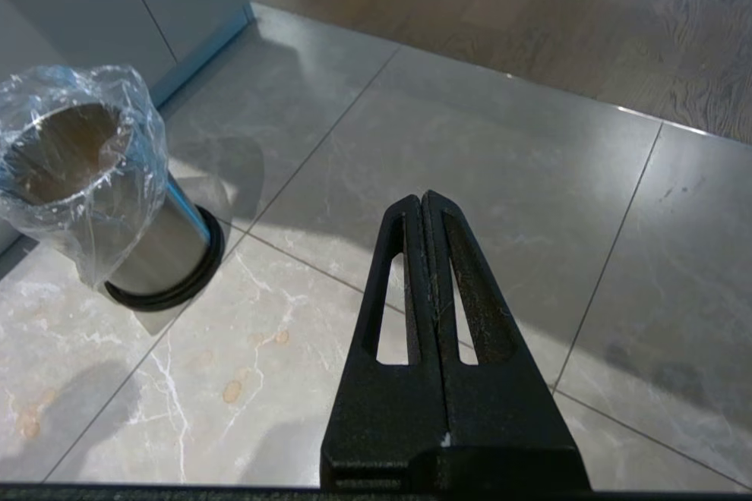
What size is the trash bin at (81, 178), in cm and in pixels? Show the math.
True span ≈ 40.4 cm
Edge pixels: (25, 72), (151, 310)
Span in pixels = √((151 − 25)² + (310 − 72)²) = 269 px
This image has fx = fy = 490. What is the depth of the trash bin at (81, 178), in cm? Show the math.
Distance = focal length × true span / span in pixels = 490 × 40.4 / 269 = 73.6 cm
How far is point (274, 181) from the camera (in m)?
0.963
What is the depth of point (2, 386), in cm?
79.6
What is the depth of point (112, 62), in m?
0.899
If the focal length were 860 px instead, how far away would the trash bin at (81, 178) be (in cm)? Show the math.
Distance = focal length × true span / span in pixels = 860 × 40.4 / 269 = 129.2 cm
